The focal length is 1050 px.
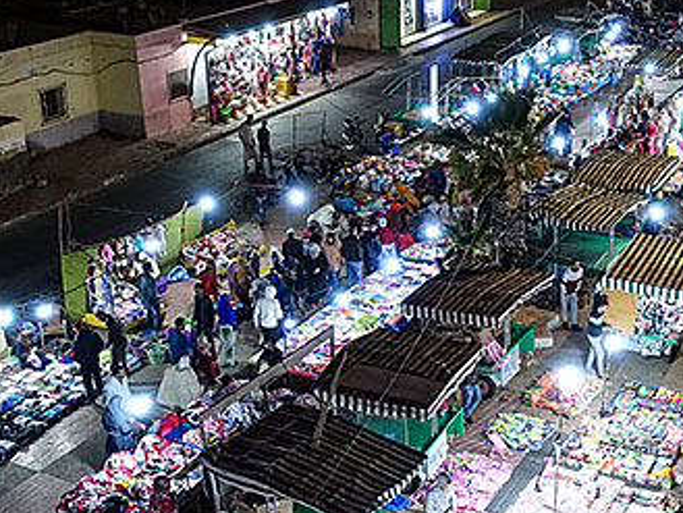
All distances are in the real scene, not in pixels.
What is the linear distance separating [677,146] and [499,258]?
978cm

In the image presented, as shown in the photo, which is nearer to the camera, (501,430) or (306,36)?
(501,430)

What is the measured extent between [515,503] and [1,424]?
375 inches

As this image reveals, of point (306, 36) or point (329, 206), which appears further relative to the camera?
point (306, 36)

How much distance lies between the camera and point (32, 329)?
22.4 m

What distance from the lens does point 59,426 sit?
64.9 feet

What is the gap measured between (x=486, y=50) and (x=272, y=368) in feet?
76.9

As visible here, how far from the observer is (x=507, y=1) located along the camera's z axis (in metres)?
56.4

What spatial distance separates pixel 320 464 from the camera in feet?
47.8

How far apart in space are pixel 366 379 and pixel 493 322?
3.22 meters

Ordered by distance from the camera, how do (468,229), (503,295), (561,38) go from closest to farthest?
(503,295)
(468,229)
(561,38)

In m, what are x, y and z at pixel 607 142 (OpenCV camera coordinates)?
(7.93, -3.40, 30.95)

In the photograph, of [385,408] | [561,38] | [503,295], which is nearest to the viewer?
[385,408]

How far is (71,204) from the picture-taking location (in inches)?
1202

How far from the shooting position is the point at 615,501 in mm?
16400

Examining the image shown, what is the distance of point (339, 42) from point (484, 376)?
30.2 m

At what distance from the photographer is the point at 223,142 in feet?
117

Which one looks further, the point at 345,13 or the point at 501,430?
the point at 345,13

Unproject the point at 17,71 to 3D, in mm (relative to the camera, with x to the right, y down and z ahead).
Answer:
(-9657, -5534, 32616)

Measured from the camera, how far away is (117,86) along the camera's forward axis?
35.6 m

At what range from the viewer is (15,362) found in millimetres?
21648

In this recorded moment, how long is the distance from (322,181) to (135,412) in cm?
1383

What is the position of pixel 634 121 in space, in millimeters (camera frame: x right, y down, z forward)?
(9157, -4218, 32408)
